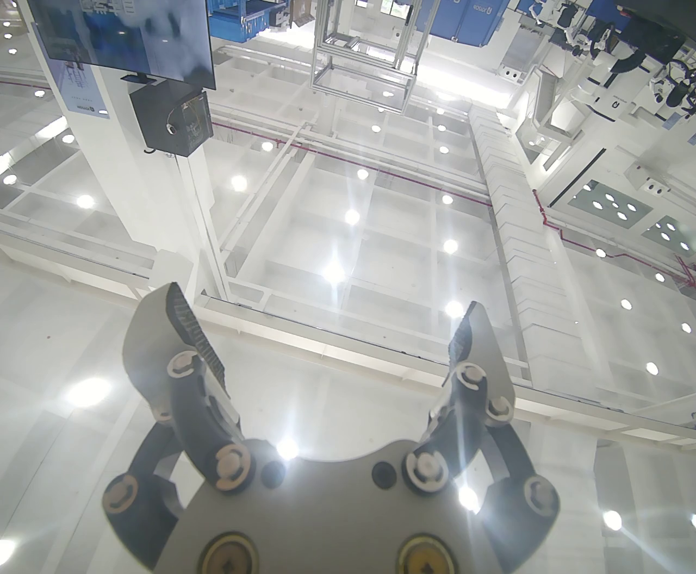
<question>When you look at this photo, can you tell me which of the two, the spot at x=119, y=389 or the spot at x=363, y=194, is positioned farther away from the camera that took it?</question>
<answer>spot at x=363, y=194</answer>
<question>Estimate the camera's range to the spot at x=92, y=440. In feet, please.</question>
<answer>7.6</answer>
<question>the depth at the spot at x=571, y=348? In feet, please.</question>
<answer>8.8</answer>
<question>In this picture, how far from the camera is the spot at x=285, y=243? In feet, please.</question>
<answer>12.3</answer>
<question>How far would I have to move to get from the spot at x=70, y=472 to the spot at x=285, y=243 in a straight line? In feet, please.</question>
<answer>11.0</answer>
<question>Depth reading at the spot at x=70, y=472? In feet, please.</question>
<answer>7.1</answer>
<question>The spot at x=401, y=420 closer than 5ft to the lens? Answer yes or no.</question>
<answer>no</answer>
